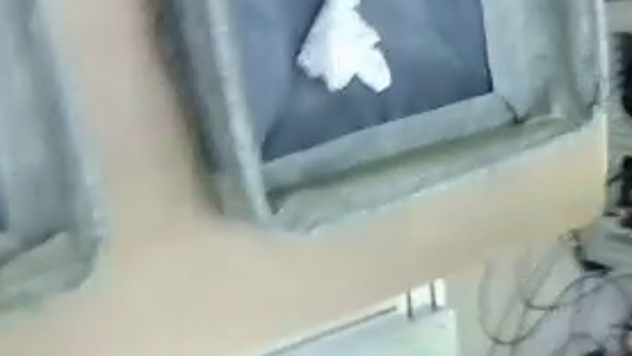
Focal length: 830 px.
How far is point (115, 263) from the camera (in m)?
0.496
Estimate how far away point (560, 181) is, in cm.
67.6
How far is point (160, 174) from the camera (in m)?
0.495
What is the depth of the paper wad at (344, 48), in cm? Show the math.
Physical size ≈ 5.6 cm
Edge pixels: (302, 70), (378, 32)
Apparent size = √((378 − 302)² + (70 − 32)²) = 85 px
Distance from the camera = focal length × physical size / apparent size = 830 × 5.6 / 85 = 54.7 cm
